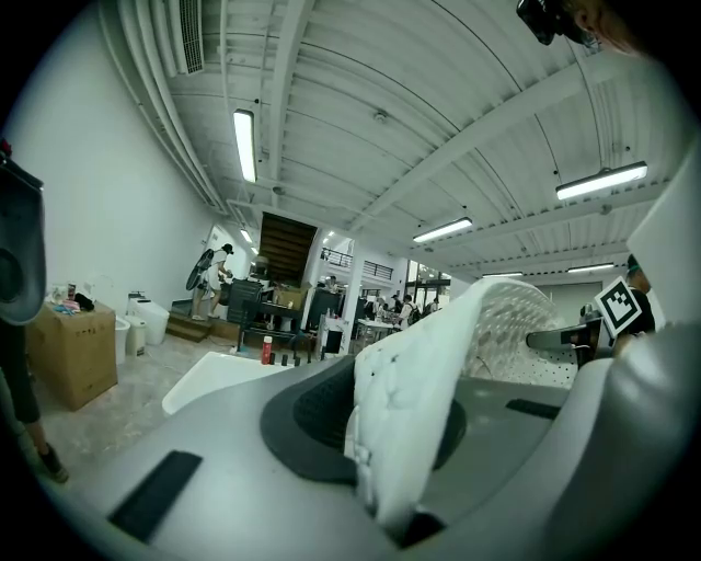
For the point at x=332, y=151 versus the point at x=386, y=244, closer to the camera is the point at x=332, y=151.
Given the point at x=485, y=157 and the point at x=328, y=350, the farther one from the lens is the point at x=328, y=350.
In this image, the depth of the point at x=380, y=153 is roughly 1.6 m.
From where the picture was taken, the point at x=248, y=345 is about 2.5 m away.
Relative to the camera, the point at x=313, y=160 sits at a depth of 1.9 m.
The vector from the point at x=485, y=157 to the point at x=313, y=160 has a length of 2.0 m.
